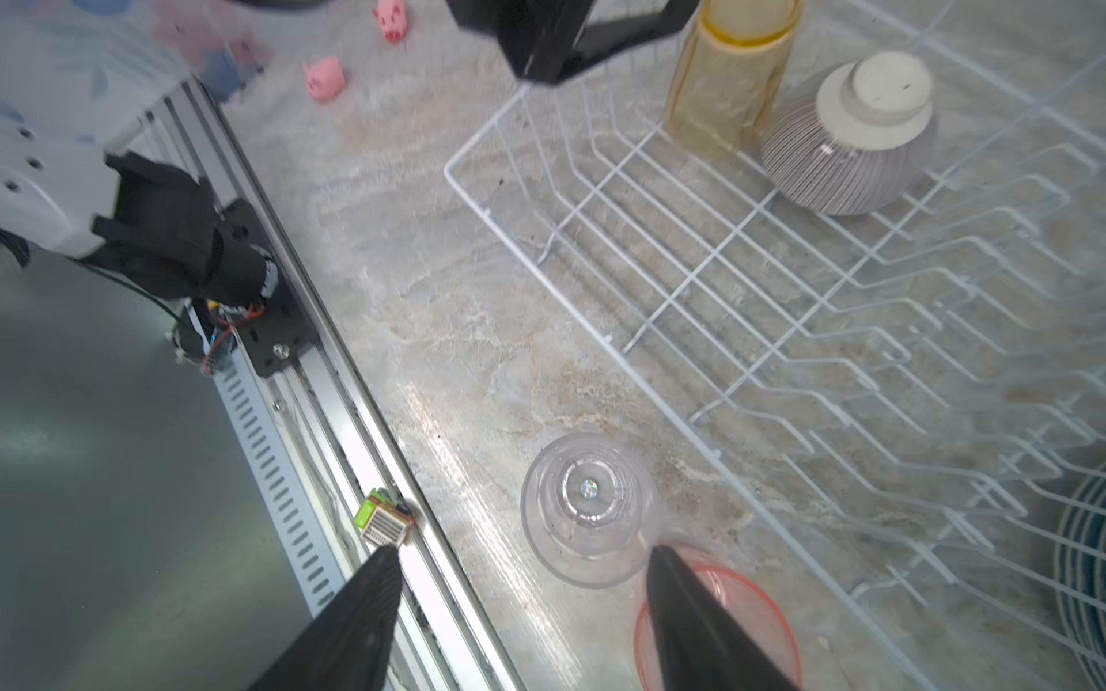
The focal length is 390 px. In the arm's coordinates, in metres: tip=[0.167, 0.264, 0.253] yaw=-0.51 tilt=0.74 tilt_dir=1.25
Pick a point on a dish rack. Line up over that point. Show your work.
Dish rack: pixel (873, 358)
Where the gripper would land: (569, 485)
Offset right in the image ~ 0.238 m
Offset up in the image ~ 0.088 m
Image right, in the arm's axes = (cos(yaw), sin(yaw)) = (cos(-0.51), sin(-0.51)) = (0.873, -0.488)
Image up, in the arm's axes = (-sin(yaw), cos(yaw)) = (0.488, 0.873)
Move = offset right * image right + offset up * image up = 0.238 * (0.873, -0.488) + 0.088 * (0.488, 0.873) = (0.251, -0.039) m
New position = tip + move = (0.167, 0.264) + (0.251, -0.039) = (0.418, 0.225) m
Length of the move = sqrt(0.251**2 + (-0.039)**2) = 0.254 m
Lined up before moving (within 0.02 m)? 0.254 >= 0.02, so no
